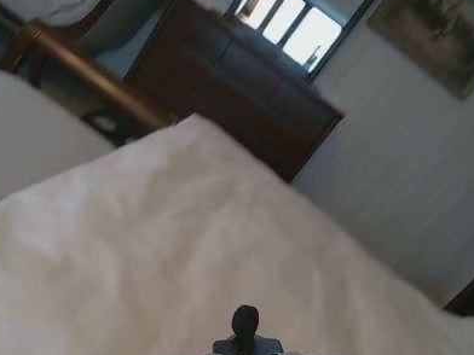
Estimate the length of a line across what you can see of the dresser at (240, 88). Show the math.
Actual size ≈ 113.6 cm
Edges: (151, 36), (323, 138)
Size in the image = √((323 - 151)² + (138 - 36)²) = 200 px
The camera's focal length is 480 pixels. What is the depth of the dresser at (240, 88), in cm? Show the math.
Depth = focal length · actual size / size in the image = 480 · 113.6 / 200 = 272.6 cm
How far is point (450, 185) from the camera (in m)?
3.219
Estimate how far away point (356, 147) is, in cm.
320.2
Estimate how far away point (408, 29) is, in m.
2.922
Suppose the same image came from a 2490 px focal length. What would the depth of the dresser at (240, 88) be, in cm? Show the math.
Depth = focal length · actual size / size in the image = 2490 · 113.6 / 200 = 1414.3 cm
